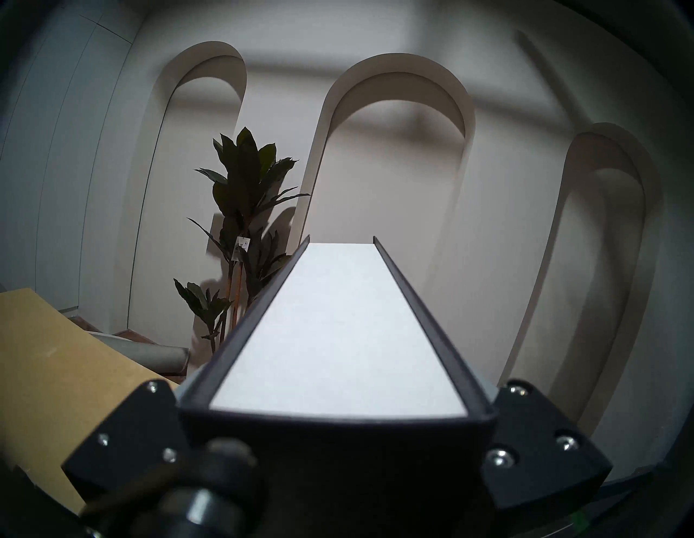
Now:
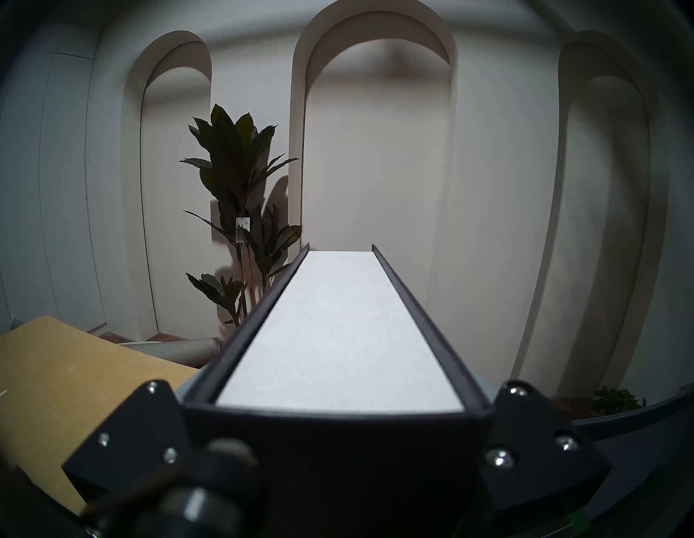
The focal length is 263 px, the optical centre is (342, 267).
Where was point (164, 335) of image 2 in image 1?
[133, 333]
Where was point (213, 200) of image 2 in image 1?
[217, 213]
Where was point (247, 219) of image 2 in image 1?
[248, 240]
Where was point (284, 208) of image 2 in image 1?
[285, 236]
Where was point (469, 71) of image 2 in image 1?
[482, 147]
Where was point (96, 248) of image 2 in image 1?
[88, 230]
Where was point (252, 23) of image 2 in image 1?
[293, 56]
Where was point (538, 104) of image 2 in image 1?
[539, 188]
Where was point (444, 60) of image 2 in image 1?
[461, 132]
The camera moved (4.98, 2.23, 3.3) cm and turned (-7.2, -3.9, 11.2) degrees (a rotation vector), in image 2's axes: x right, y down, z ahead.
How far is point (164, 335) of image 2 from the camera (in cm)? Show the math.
In image 1: (133, 333)
Lens distortion: too large to triangulate
Depth ≈ 207.0 cm
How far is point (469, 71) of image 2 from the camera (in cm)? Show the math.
In image 1: (482, 147)
Lens distortion: too large to triangulate
Depth ≈ 105.8 cm
